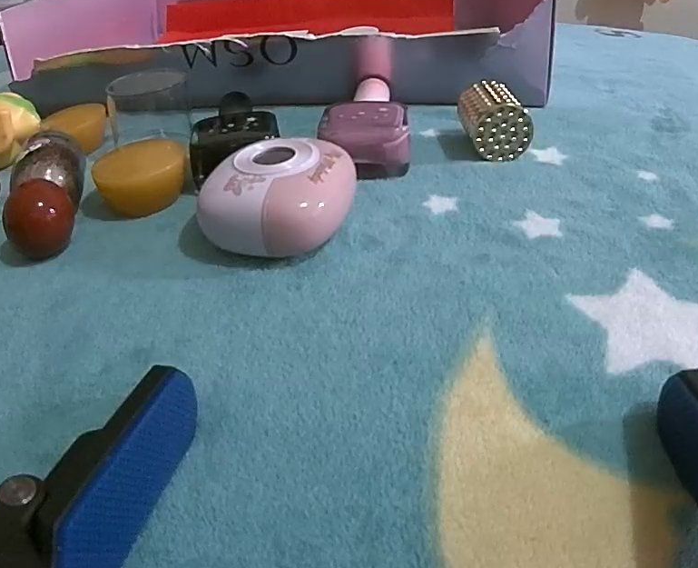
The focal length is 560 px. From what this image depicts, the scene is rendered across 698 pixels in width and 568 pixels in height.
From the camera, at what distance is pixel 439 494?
0.099m

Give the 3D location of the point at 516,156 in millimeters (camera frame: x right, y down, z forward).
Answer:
(67, -51, 213)

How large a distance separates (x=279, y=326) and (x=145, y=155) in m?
0.096

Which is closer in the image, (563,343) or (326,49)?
(563,343)

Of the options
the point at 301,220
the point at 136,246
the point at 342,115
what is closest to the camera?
the point at 301,220

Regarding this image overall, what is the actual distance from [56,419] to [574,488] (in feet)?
0.373

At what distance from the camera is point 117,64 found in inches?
10.12

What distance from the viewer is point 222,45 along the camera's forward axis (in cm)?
24.6

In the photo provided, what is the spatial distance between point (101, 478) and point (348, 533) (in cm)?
4.4

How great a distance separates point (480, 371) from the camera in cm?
12.4

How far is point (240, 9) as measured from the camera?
43.2cm

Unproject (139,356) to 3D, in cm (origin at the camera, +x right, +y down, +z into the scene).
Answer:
(-5.3, 1.9, 13.4)

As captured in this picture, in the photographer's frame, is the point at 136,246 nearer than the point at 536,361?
No

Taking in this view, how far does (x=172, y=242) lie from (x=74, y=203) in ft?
0.159

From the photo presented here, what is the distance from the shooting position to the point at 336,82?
10.25 inches

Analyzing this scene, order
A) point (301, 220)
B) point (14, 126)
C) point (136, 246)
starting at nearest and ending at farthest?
point (301, 220) < point (136, 246) < point (14, 126)

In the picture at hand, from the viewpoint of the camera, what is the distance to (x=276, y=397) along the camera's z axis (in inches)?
4.81

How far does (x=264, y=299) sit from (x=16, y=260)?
0.322ft

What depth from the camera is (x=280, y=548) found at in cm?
9.2

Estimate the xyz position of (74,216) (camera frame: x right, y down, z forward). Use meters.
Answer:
(-0.096, -0.020, 0.176)

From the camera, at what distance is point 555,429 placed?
108 mm

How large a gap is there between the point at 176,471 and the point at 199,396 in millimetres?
21
